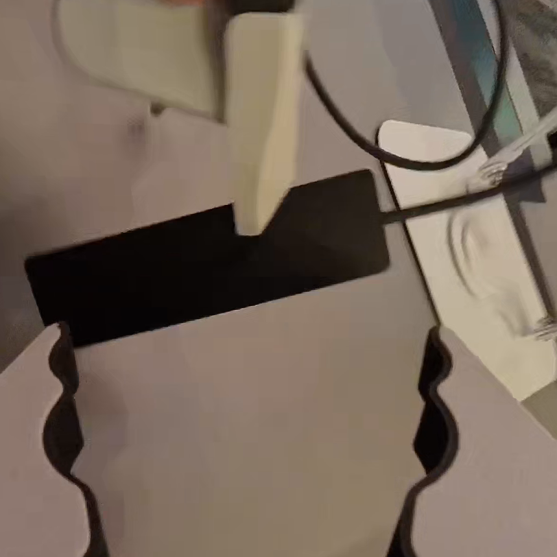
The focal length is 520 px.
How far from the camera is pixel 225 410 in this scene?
0.226m

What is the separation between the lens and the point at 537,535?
71 mm

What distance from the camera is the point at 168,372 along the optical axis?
0.705ft

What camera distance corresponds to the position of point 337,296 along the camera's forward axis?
0.307m

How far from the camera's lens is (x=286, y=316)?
10.78 inches

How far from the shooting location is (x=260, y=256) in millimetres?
158

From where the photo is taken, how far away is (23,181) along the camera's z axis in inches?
8.20
